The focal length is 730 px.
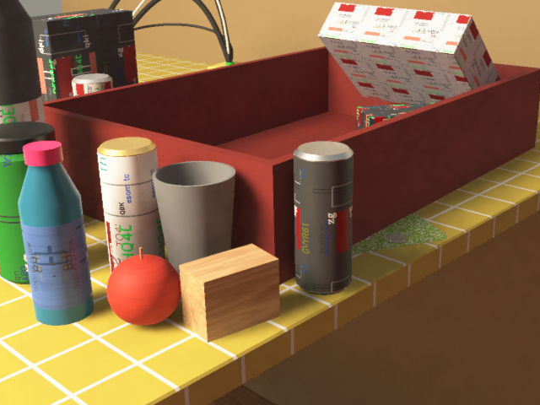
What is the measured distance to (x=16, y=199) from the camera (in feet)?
2.205

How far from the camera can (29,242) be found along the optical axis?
2.001ft

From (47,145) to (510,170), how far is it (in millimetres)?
649

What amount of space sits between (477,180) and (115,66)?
0.536 m

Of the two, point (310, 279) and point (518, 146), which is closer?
point (310, 279)

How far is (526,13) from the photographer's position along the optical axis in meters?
1.246

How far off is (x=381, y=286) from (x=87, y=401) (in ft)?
0.998

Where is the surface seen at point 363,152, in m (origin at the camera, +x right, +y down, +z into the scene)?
(0.096, -0.052, 0.751)

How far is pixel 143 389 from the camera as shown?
21.27 inches

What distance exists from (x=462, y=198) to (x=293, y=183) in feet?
1.031

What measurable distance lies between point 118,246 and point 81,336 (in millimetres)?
100

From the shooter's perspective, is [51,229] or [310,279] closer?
[51,229]

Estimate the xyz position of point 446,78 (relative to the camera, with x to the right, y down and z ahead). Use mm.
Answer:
(240, -169, 984)

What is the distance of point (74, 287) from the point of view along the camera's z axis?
2.056ft

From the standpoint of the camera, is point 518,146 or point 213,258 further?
point 518,146

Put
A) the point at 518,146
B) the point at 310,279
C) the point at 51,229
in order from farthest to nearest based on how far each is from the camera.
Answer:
the point at 518,146
the point at 310,279
the point at 51,229

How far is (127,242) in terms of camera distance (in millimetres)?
679

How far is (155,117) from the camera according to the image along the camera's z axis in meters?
1.038

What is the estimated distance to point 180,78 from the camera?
3.466 ft

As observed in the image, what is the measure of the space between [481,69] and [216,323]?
58.2 cm

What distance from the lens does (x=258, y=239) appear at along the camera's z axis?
68.5 centimetres

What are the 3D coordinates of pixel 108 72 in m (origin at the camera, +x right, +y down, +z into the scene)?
(-0.231, -0.187, 1.054)

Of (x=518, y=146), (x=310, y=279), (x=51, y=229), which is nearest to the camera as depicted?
(x=51, y=229)
